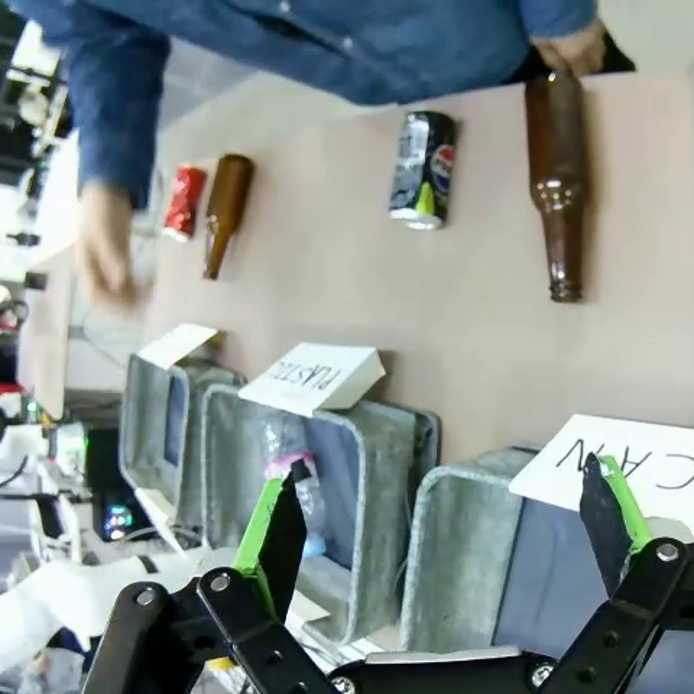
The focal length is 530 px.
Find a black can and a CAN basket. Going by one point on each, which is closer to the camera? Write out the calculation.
Black can: at (422, 169), depth ≈ 46.9 cm
CAN basket: at (456, 542), depth ≈ 39.3 cm
Comparison: 39.3 < 46.9
Closer to the camera: CAN basket
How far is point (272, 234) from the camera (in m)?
0.704
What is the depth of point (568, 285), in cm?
39.0
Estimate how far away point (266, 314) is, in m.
0.685
